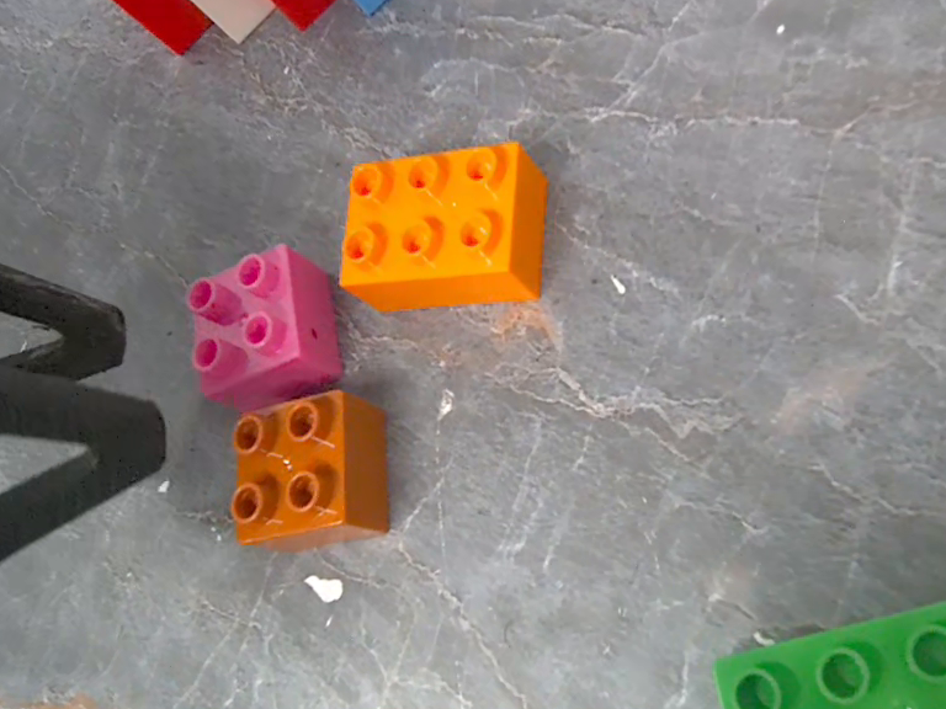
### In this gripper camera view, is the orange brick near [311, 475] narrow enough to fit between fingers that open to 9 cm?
yep

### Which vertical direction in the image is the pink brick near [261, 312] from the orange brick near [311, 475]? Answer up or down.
up

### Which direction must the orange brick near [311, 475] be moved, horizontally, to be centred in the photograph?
right

